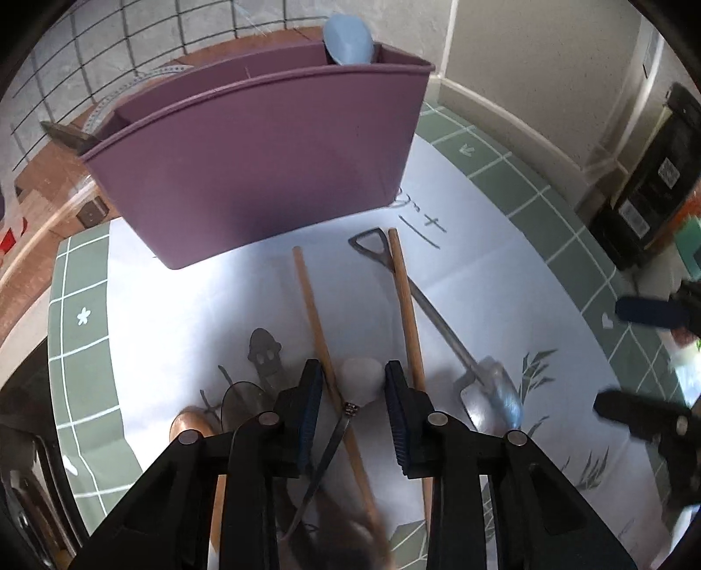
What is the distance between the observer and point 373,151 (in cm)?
13.7

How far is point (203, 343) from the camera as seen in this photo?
0.131 meters

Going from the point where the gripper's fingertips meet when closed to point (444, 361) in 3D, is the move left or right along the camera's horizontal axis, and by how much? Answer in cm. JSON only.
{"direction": "right", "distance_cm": 4.9}

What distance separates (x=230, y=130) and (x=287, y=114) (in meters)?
0.026

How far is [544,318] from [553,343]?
0.018 meters

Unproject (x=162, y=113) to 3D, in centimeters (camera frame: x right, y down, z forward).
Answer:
(-7.6, -7.3, 6.9)

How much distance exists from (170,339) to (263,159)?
0.112 metres

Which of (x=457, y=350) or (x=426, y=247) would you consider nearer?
(x=457, y=350)

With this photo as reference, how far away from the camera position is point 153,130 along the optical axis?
0.240 ft

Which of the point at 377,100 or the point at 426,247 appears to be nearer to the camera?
the point at 377,100

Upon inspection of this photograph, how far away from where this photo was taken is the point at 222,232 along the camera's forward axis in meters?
0.146

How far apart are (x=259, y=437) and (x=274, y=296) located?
0.092 metres

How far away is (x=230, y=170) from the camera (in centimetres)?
11.2

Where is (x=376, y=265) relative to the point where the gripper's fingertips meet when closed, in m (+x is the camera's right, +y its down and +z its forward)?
(0.015, -0.053, 0.030)

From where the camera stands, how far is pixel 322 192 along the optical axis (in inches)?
5.94

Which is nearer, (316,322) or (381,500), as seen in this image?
(381,500)

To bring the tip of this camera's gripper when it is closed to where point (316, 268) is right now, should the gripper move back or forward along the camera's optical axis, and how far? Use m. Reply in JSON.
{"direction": "forward", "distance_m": 0.027}

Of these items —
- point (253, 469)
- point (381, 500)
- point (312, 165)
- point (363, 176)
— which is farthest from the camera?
point (363, 176)

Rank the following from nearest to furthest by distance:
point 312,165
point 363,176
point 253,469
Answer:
point 253,469, point 312,165, point 363,176

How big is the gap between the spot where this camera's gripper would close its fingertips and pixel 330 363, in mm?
10

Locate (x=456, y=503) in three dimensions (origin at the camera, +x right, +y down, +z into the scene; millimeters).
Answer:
(24, 48, 45)

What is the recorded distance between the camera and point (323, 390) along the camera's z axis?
4.91 inches

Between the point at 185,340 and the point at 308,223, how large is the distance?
0.345ft

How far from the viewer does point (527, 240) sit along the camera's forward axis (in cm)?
17.3

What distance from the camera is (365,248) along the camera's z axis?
16.6 centimetres

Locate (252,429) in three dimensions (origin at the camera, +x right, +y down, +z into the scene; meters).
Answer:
(-0.030, 0.041, 0.071)

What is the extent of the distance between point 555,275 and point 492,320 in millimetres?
77
